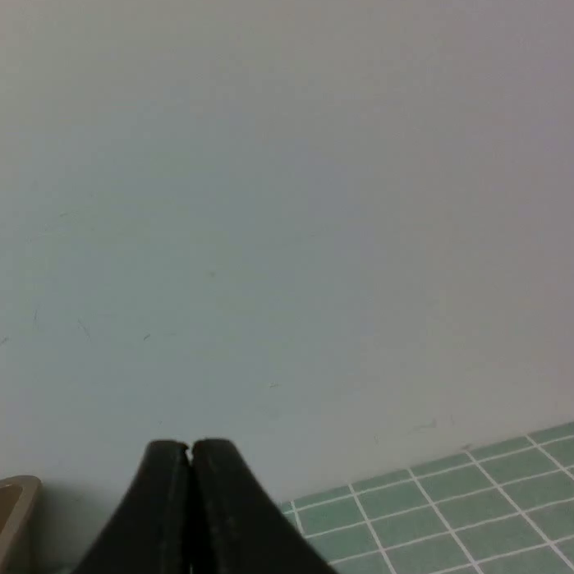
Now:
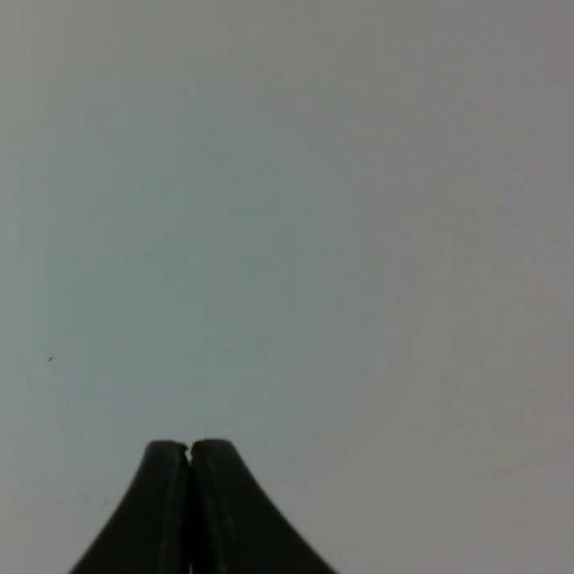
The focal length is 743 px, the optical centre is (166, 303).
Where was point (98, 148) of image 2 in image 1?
out of view
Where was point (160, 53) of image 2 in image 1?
out of view
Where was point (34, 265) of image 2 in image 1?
out of view
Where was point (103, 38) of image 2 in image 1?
out of view
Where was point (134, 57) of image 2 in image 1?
out of view
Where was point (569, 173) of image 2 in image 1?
out of view
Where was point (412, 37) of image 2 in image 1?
out of view
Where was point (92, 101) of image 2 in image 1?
out of view
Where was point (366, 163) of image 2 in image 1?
out of view
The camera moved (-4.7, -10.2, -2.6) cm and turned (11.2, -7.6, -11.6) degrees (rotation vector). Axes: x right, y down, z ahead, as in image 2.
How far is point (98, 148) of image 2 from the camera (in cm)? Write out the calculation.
Same point in image 1: out of view, so can't triangulate
Estimated depth ≈ 29.9 cm
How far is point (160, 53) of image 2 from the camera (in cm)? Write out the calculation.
Same point in image 1: out of view, so can't triangulate
Estimated depth ≈ 29.4 cm
